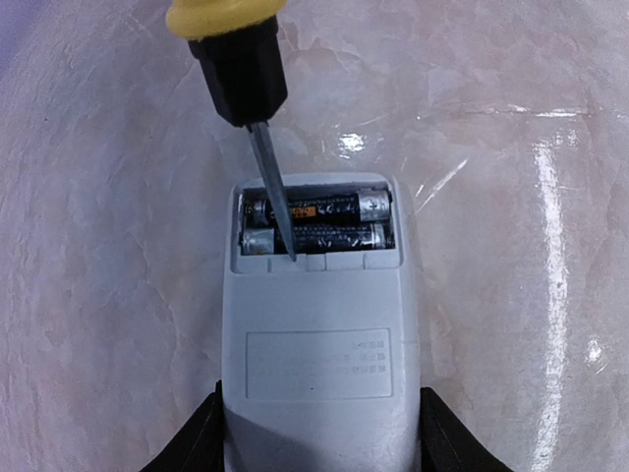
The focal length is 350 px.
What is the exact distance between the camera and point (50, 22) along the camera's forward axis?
310mm

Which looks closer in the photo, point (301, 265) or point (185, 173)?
point (301, 265)

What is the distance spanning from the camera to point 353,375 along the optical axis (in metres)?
0.084

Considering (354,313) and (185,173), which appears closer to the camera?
(354,313)

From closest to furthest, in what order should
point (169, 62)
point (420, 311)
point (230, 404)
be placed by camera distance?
point (230, 404)
point (420, 311)
point (169, 62)

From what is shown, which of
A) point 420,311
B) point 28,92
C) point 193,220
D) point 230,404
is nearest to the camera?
point 230,404

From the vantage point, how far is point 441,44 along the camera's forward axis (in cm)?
12.4

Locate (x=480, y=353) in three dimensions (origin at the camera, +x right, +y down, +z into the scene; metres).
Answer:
(0.051, 0.036, 0.096)

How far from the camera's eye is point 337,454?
2.99 inches

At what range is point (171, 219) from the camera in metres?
0.144

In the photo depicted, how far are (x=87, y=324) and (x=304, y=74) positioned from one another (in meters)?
0.161

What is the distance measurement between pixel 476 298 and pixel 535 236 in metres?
0.029

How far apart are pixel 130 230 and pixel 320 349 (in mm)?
115

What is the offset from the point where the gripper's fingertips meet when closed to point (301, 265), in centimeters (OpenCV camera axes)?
(-0.5, -4.3, 0.3)

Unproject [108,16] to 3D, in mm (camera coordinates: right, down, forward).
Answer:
(-188, -200, 232)

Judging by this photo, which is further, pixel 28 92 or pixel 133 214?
pixel 28 92

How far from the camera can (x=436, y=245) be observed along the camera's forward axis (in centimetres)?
10.8

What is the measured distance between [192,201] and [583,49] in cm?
18.6

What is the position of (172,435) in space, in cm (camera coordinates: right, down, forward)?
(-6.0, 8.3, 12.0)

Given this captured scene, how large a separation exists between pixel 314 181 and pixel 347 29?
87 mm

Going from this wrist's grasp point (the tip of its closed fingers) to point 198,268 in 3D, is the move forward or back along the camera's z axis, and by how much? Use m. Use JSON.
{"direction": "forward", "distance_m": 0.039}

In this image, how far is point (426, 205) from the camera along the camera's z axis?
112 mm

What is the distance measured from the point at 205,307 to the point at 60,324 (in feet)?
0.354

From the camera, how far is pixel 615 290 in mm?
85

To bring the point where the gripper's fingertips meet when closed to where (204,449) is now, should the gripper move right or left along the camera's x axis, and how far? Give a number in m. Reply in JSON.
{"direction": "left", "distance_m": 0.028}

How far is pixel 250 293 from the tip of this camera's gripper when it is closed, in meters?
0.040

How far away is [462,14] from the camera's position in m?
0.125
